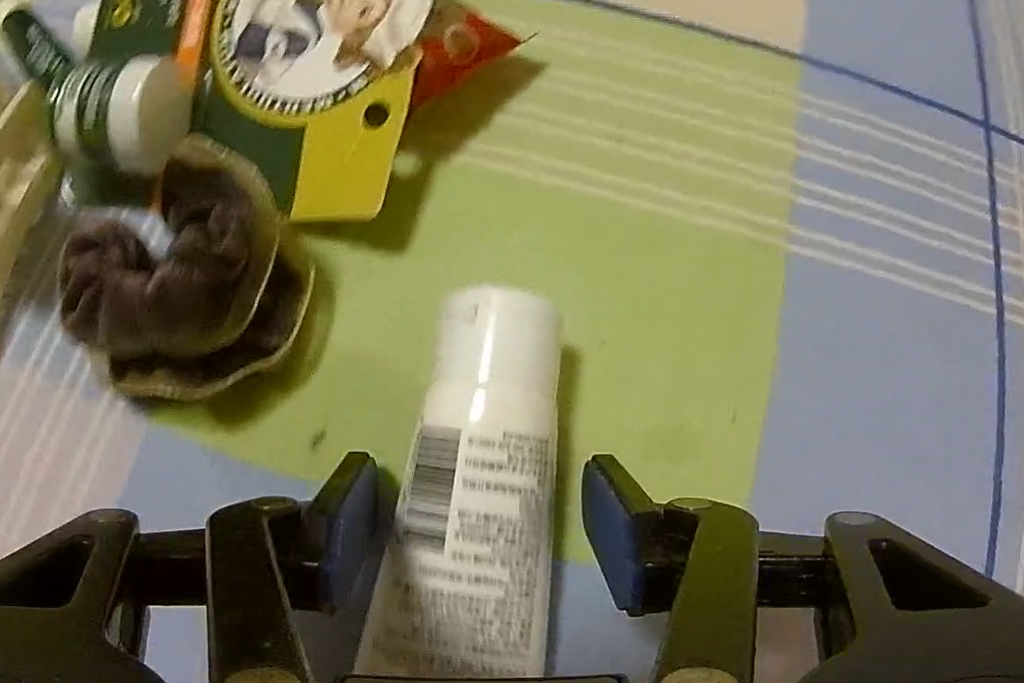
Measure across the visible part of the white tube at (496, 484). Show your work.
True size ≈ 2.7 cm
Edge pixels: (403, 477), (555, 489)
Size in pixels = √((555 - 403)² + (489 - 477)²) = 152 px
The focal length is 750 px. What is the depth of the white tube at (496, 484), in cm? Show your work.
Depth = focal length × true size / size in pixels = 750 × 2.7 / 152 = 13.3 cm
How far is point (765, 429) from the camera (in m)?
0.170
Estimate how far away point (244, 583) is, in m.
0.074
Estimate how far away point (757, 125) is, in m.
0.209
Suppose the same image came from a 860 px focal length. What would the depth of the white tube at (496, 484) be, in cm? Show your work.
Depth = focal length × true size / size in pixels = 860 × 2.7 / 152 = 15.3 cm
